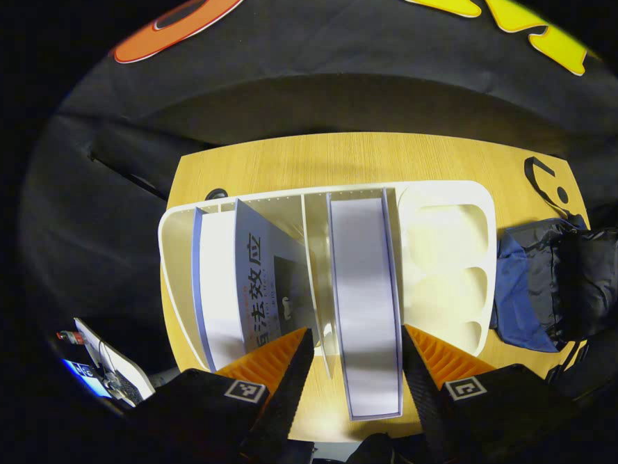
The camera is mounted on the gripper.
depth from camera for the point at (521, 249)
Along the camera's viewing axis, the point at (521, 249) is 25.5 centimeters out.
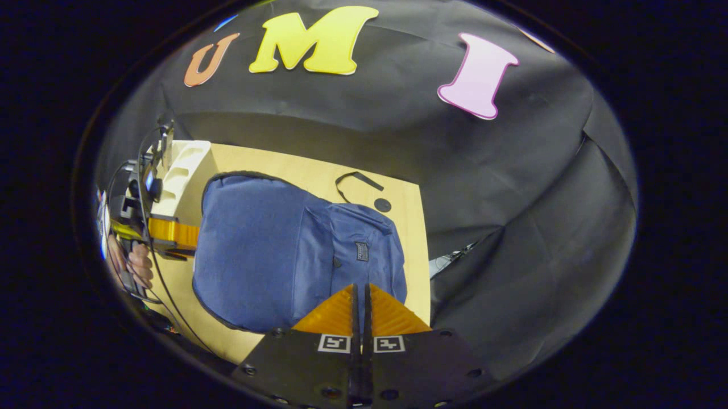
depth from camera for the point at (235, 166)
Along the camera's viewing axis, the point at (235, 166) is 52.8 centimeters out.
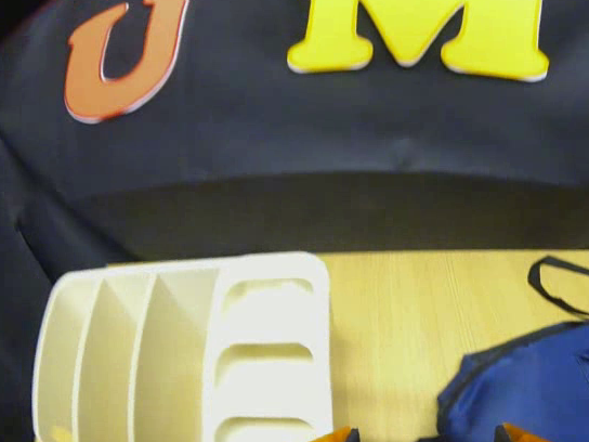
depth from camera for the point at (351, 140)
Along the camera's viewing axis, the point at (351, 140) is 46.7 centimeters out.
